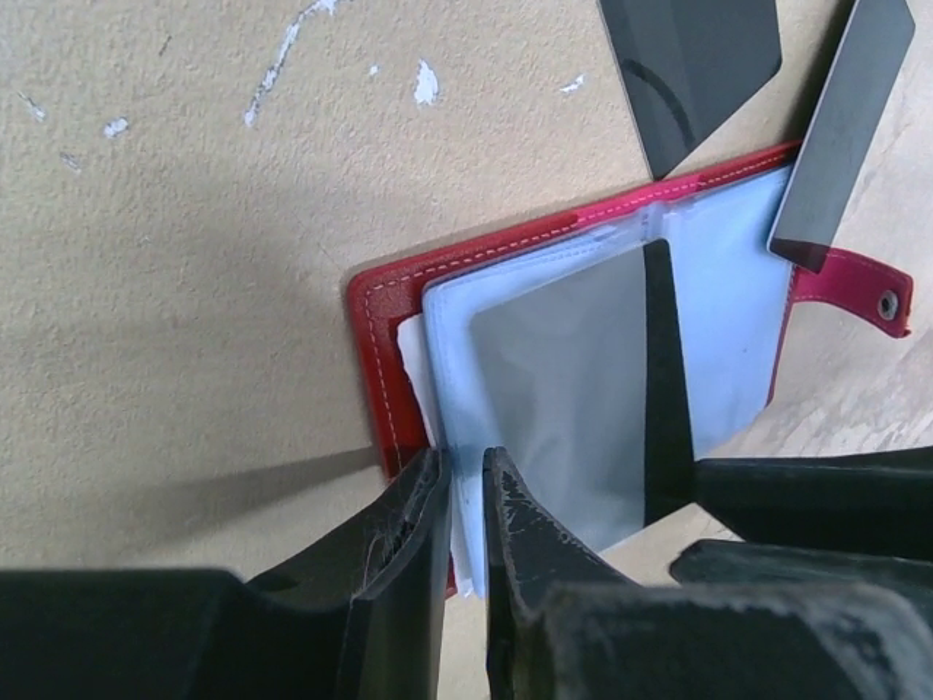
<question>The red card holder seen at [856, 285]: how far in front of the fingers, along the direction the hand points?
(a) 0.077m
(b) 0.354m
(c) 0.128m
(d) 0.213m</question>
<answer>a</answer>
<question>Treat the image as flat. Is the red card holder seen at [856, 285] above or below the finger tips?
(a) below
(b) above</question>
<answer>b</answer>
